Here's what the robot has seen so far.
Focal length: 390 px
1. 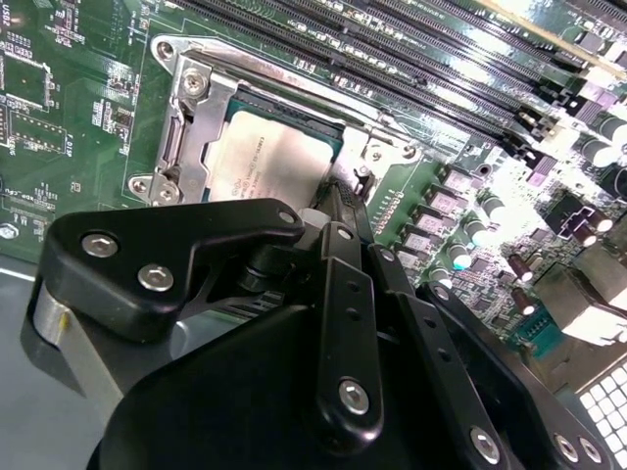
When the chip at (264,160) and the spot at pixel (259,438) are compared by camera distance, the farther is the chip at (264,160).
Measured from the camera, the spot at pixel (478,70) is thirteen centimetres away.
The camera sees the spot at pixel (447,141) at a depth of fifteen centimetres.
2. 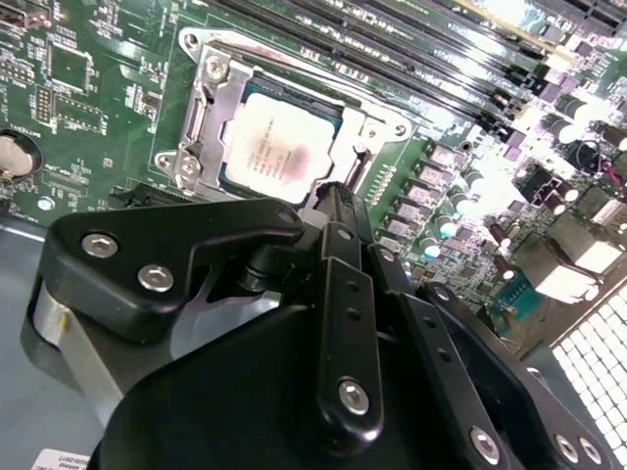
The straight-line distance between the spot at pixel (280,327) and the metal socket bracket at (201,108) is twelve centimetres.
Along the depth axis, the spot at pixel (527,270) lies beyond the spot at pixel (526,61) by four centimetres.
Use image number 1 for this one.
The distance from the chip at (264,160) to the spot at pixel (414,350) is nine centimetres.
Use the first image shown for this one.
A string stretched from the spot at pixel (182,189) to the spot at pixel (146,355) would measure nine centimetres.
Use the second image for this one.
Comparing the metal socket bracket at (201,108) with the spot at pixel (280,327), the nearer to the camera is the spot at pixel (280,327).
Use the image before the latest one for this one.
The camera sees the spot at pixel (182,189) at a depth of fifteen centimetres.
